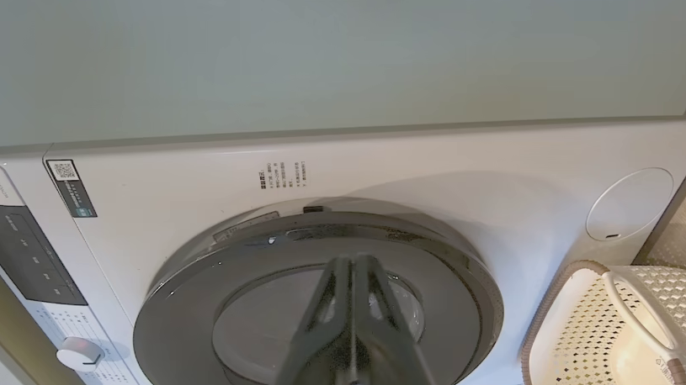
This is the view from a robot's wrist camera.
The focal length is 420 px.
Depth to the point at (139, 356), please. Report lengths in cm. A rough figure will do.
The point at (139, 356) lies at roughly 47 cm from the camera.
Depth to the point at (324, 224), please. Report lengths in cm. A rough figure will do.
The point at (324, 224) lies at roughly 38 cm from the camera.
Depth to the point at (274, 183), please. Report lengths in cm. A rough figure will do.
The point at (274, 183) lies at roughly 39 cm from the camera.
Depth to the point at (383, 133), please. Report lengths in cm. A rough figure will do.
The point at (383, 133) lies at roughly 38 cm from the camera.
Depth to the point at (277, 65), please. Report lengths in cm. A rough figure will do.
The point at (277, 65) lies at roughly 33 cm from the camera.
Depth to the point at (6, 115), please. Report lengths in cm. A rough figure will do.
The point at (6, 115) lies at roughly 32 cm from the camera.
